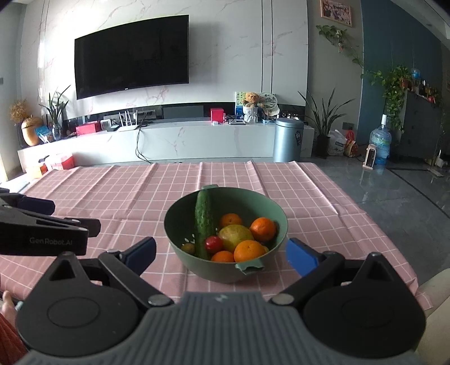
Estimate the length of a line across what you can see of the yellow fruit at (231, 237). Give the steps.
Actual size: about 4.7 cm
Endpoints: (222, 242), (248, 228)
Size in pixels = sqrt((248 - 222)^2 + (242 - 228)^2) = 30 px
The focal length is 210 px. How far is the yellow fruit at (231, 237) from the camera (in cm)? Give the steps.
Distance from the camera = focal length * actual size / size in pixels = 210 * 4.7 / 30 = 32.9 cm
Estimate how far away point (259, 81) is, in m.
1.830
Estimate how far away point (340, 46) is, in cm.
161.3
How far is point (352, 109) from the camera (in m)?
1.989
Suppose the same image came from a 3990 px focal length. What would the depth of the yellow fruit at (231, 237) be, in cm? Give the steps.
Distance from the camera = focal length * actual size / size in pixels = 3990 * 4.7 / 30 = 625.1 cm
